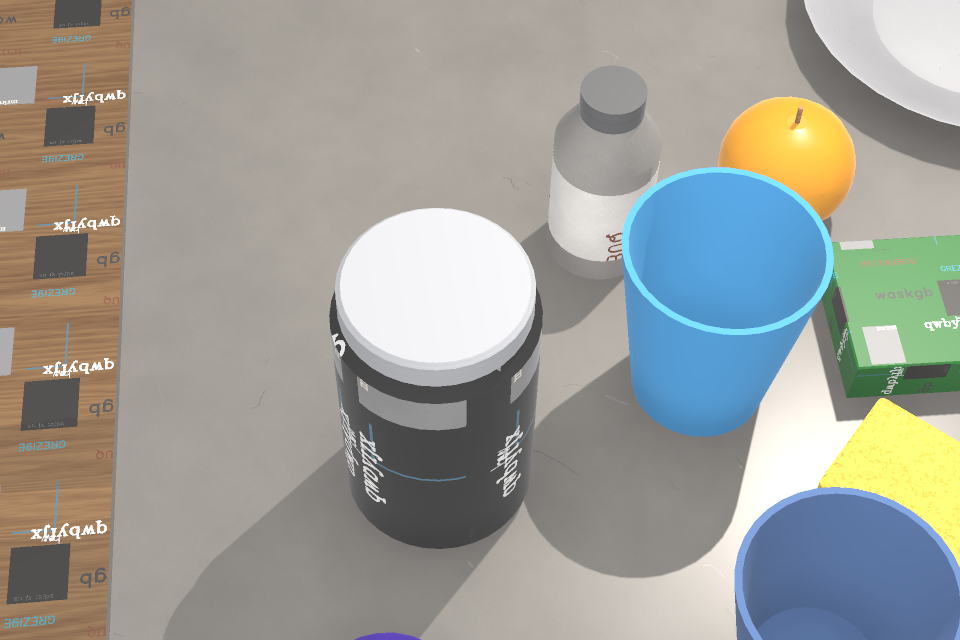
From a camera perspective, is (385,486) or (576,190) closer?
(385,486)

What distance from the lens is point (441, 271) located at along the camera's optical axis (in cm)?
59.9

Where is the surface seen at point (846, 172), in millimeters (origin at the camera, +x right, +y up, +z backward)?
(177, 71, -760)

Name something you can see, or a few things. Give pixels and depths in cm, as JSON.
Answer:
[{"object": "bottle", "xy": [600, 171], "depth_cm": 71.5}]

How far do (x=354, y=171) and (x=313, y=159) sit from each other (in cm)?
2.3

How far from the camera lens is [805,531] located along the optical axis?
0.63 m

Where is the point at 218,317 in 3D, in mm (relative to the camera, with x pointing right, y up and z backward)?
(-127, 1, -763)

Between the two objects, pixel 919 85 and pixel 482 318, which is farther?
pixel 919 85

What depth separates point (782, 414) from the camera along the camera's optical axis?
28.91 inches

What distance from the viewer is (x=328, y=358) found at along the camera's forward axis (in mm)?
750

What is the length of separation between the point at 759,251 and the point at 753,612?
0.536ft

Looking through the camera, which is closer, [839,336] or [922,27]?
[839,336]

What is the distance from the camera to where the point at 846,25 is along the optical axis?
0.86 meters

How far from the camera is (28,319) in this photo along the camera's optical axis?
1.49 m

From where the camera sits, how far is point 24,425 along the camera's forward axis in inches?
56.18

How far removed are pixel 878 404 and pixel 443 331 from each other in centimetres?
22.1

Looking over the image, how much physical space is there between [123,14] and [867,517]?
130.1 cm

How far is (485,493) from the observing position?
25.82 inches
